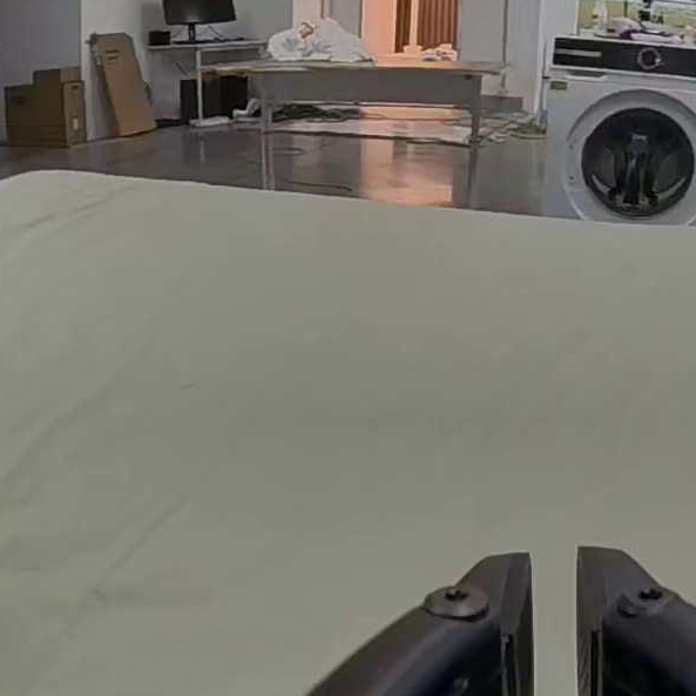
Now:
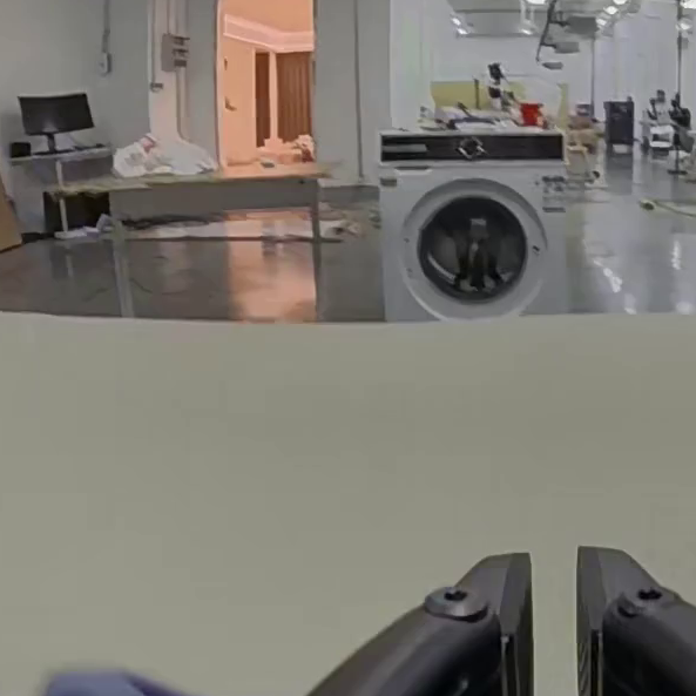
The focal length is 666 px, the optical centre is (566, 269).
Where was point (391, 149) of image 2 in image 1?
[564, 53]
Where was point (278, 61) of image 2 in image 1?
out of view
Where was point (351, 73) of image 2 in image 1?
out of view
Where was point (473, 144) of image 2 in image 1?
[650, 55]
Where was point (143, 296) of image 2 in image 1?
[282, 178]
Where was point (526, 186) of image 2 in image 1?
out of view
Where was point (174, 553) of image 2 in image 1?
[393, 441]
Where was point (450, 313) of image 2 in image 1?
[607, 227]
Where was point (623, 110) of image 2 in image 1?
out of view
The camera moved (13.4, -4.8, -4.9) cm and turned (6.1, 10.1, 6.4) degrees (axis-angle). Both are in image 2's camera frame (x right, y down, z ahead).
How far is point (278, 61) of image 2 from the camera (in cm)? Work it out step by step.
Same point in image 1: out of view, so can't triangulate
Depth by eye ≈ 670.2 cm
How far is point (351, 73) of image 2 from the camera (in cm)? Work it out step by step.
Same point in image 1: out of view, so can't triangulate
Depth by eye ≈ 655.2 cm
